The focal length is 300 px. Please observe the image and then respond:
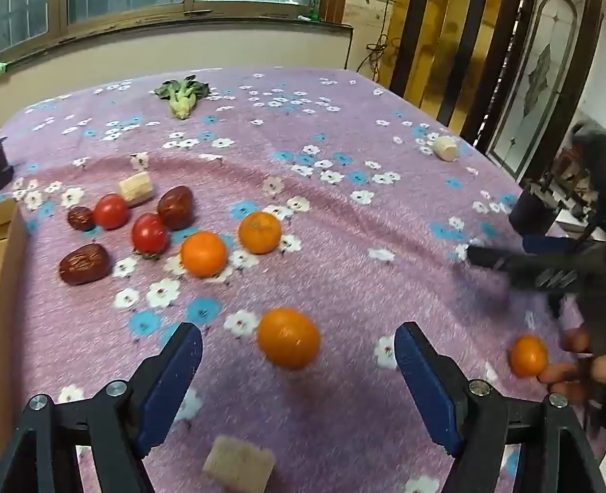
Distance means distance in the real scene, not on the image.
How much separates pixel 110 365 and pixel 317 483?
5.44 inches

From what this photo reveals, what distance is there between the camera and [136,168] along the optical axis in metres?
0.281

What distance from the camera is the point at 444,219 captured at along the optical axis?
0.299m

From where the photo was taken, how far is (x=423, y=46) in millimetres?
1166

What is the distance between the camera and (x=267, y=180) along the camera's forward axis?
279 mm

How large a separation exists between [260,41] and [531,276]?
4.567 feet

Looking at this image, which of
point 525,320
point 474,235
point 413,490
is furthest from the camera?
point 474,235

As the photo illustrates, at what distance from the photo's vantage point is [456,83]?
1.214 metres

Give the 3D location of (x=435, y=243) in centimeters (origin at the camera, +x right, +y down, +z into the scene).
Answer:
(11.9, -0.2, 25.5)

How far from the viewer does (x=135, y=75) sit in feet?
3.304

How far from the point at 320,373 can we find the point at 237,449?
2.89 inches

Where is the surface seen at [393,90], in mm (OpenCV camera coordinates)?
(481, -827, 1404)

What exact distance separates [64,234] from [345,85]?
630 millimetres

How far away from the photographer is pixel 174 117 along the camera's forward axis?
0.402 metres

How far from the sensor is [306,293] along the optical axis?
8.31 inches

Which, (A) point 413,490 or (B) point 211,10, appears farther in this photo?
(B) point 211,10

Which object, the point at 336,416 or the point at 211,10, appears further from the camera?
the point at 211,10

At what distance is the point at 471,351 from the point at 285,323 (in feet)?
0.404

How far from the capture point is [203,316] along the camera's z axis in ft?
0.608

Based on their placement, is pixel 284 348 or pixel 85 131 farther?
pixel 85 131

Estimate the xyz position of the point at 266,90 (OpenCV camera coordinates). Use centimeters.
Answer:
(-6.9, -29.8, 52.4)

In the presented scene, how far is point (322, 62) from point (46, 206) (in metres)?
1.433

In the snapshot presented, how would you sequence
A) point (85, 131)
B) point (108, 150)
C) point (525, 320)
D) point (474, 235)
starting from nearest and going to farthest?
point (525, 320), point (474, 235), point (108, 150), point (85, 131)
